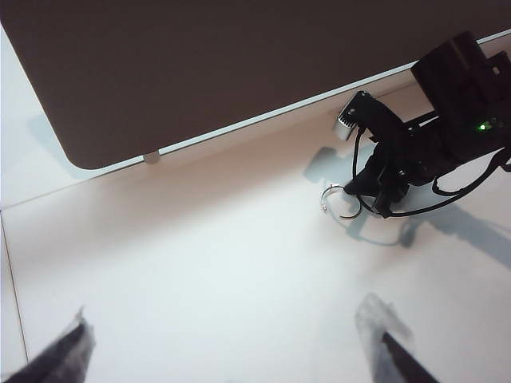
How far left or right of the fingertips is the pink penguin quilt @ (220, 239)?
not found
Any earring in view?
yes
